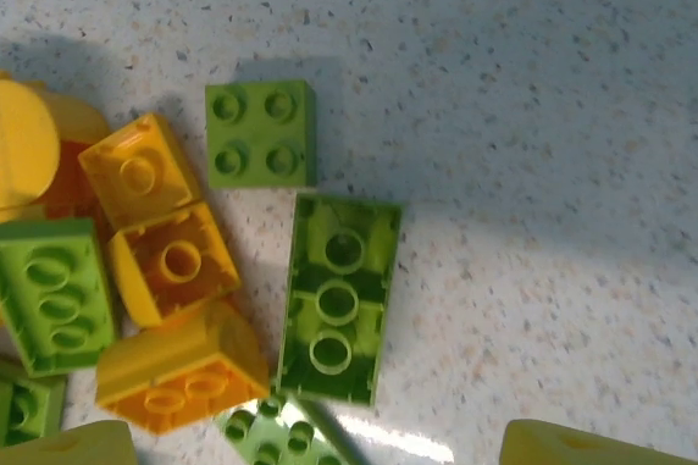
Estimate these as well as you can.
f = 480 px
Prompt: A puck slides from the pale-green studded plastic brick located at 37,398 horizontally toward the right border of the image. Will it go over the image's central vertical line?
Response: yes

Prompt: Turn the image a quarter turn anticlockwise: which of the pale-green studded plastic brick located at 37,398 or the slanted green brick located at 43,267 is then nearer the left-hand edge?
Response: the slanted green brick

